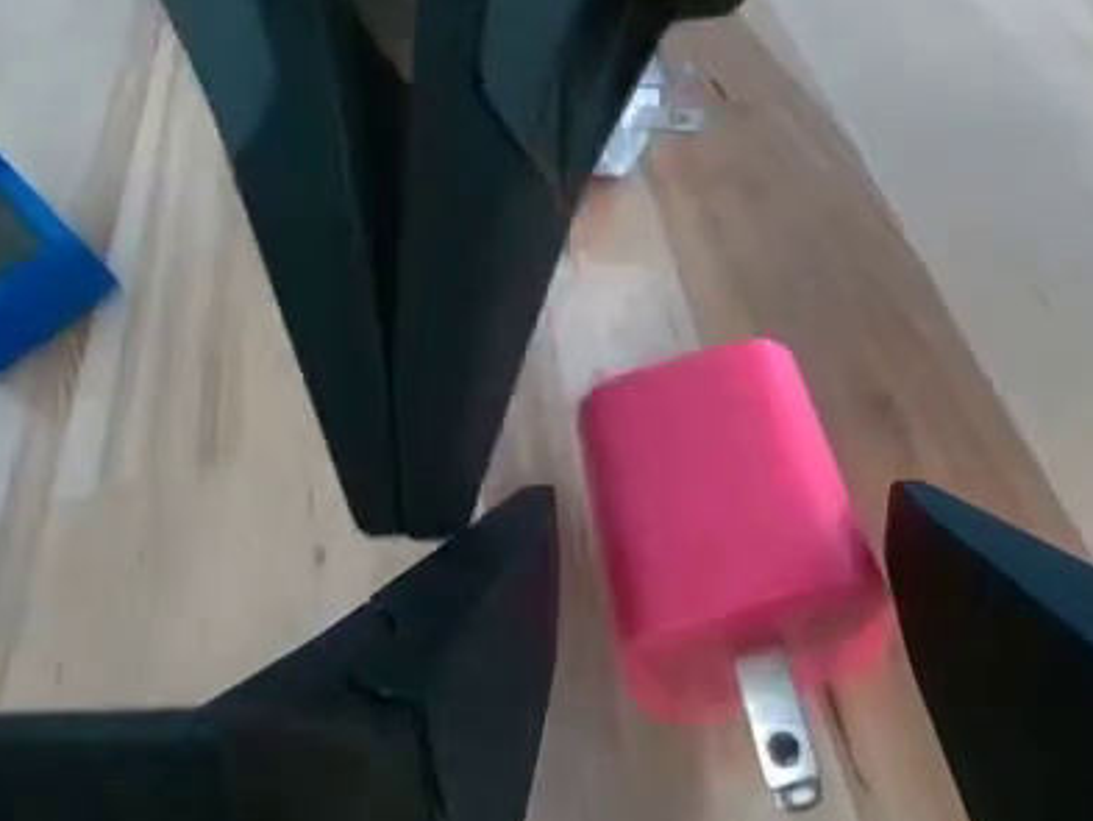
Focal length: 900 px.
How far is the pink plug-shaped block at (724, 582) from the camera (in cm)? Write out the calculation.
Physical span ≈ 3.1 cm
Opposite edges: (610, 603), (873, 555)
Span in the image = √((873 − 610)² + (603 − 555)²) = 267 px
Distance from the camera = focal length × physical span ÷ span in the image = 900 × 3.1 ÷ 267 = 10.4 cm
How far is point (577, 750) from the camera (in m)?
0.127
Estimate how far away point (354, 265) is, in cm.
7.8
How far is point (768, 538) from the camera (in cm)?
10.3
